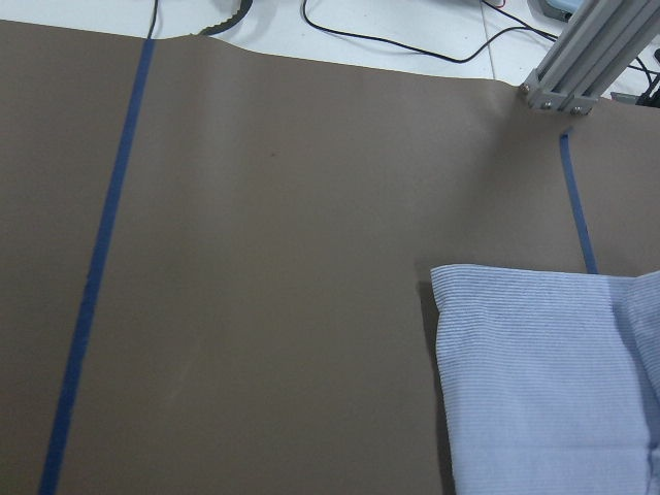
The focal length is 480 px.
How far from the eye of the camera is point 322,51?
2.004ft

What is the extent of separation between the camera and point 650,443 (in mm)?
342

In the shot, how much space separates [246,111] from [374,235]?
6.20 inches

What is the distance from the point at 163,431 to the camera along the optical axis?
30.3 centimetres

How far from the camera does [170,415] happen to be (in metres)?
0.31

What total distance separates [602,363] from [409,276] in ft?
0.52

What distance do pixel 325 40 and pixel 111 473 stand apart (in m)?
0.54

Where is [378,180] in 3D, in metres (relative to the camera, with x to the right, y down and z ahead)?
(0.041, -0.059, 0.409)

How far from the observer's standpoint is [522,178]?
0.43 m

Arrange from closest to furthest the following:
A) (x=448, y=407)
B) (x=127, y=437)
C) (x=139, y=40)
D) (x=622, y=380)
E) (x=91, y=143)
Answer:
(x=127, y=437), (x=448, y=407), (x=622, y=380), (x=91, y=143), (x=139, y=40)

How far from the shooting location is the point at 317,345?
13.43 inches

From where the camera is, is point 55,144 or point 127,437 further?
point 55,144

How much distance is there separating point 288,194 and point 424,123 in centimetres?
15.1

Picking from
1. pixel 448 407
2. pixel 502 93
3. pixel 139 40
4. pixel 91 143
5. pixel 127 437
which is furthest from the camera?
pixel 502 93

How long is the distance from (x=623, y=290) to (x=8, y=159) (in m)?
0.50

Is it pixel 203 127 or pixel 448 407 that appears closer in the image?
pixel 448 407

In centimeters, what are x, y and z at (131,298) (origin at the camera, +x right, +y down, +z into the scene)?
(-13.9, 3.4, 33.6)

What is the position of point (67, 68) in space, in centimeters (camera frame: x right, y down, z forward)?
(-22.5, -15.6, 41.0)

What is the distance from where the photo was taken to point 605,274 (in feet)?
1.32

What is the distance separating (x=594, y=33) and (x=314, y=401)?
0.37 m

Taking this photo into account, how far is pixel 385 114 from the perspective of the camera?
0.44m

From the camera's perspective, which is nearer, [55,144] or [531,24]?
[55,144]

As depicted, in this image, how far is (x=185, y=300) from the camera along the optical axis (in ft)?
1.12
